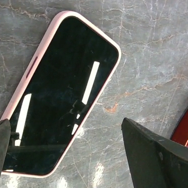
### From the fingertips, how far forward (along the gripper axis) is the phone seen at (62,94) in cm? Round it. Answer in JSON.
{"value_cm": 3}

